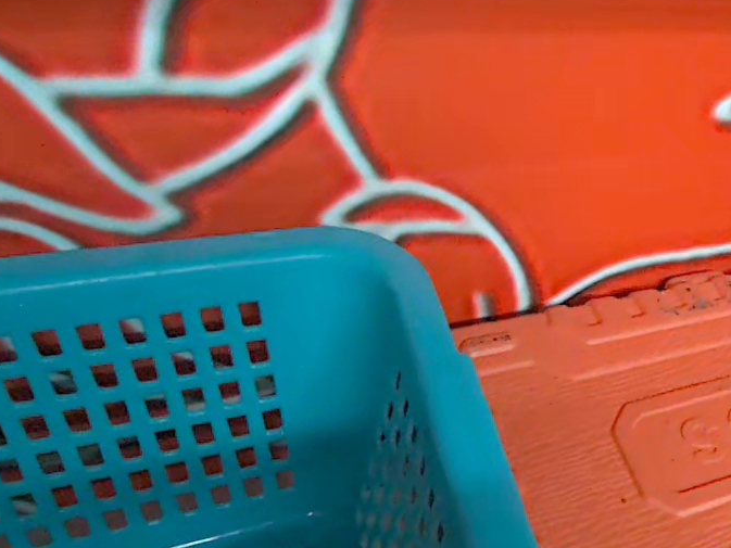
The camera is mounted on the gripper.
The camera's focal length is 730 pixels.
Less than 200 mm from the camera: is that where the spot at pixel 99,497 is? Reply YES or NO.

NO.

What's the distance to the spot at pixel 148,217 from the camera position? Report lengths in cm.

I'd estimate 27.1 cm.

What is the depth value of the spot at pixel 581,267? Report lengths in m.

The spot at pixel 581,267 sits about 0.312 m away.

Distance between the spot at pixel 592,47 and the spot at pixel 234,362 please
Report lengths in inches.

Approximately 6.1 in.

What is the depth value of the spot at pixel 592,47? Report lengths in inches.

About 9.9 in from the camera.

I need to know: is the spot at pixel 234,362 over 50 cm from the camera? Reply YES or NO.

NO.

